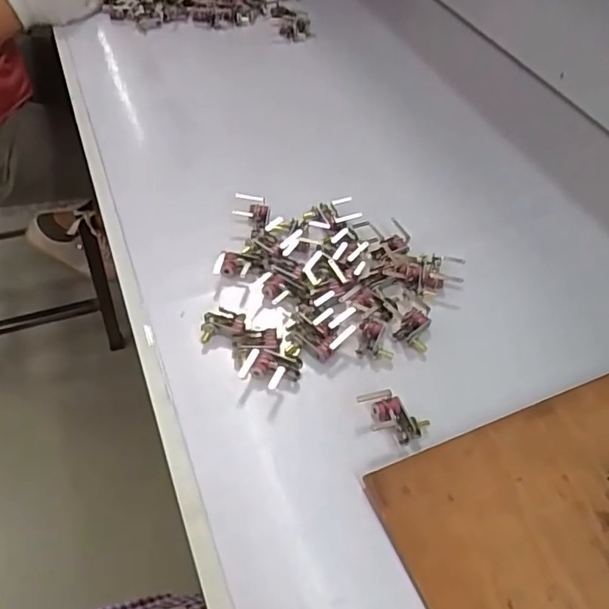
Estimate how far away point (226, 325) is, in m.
0.431
